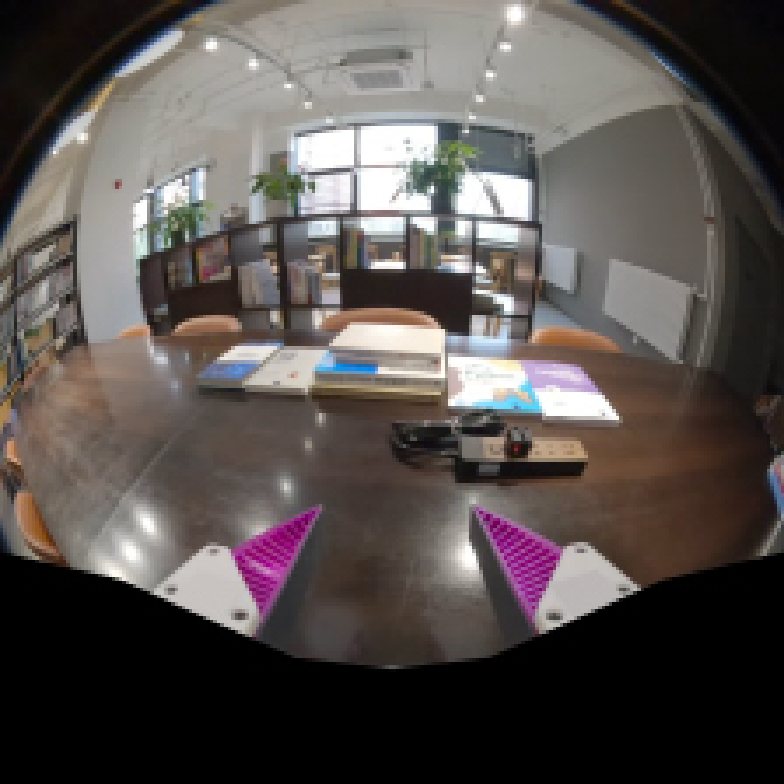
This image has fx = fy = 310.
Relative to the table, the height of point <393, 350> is 0.09 metres.
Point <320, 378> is 0.04 metres above the table.
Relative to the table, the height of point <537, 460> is 0.03 metres.
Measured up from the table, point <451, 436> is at 0.02 metres.
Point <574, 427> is 0.00 metres above the table.
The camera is 0.33 metres above the table.
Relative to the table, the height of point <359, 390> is 0.02 metres.
